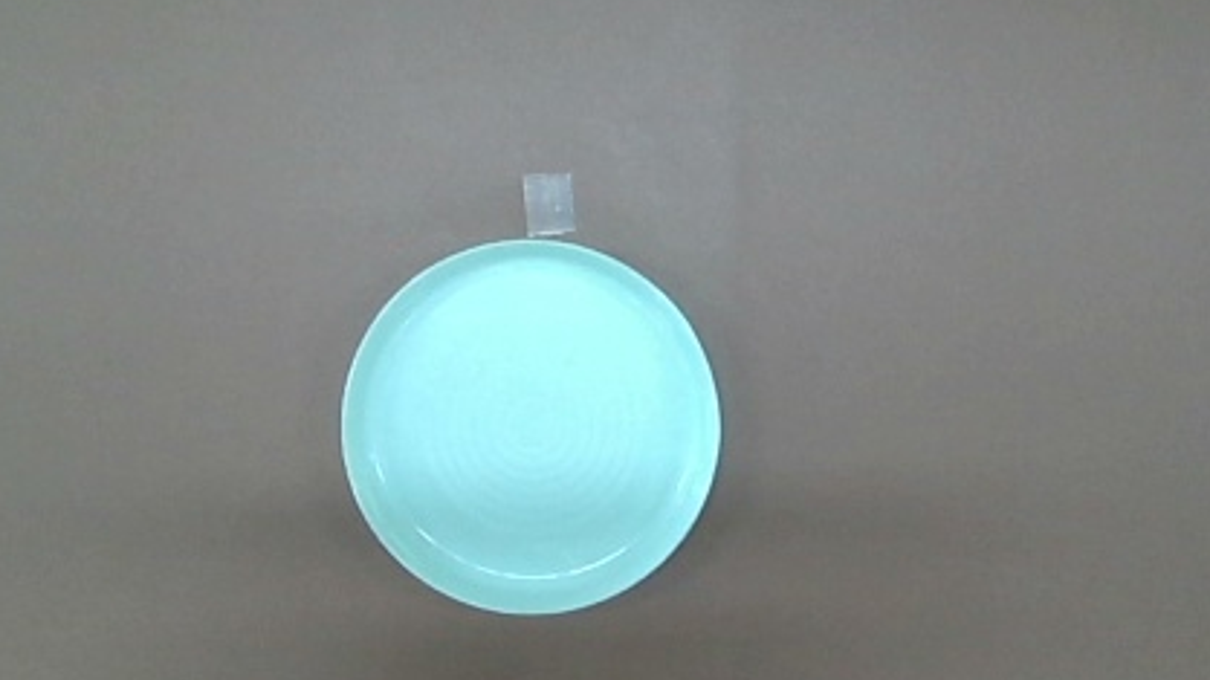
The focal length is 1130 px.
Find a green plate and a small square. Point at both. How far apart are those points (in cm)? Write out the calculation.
Green plate: at (531, 412), depth ≈ 56.7 cm
Small square: at (545, 189), depth ≈ 56.1 cm
Offset across the image ≈ 11.2 cm
Depth offset = 56.7 − 56.1 = 0.6 cm
Distance = √(offset across the image² + depth offset²) = √(11.2² + 0.6²) = 11.2 cm
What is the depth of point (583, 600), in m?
0.562
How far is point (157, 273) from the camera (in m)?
0.565
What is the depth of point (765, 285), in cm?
56.4
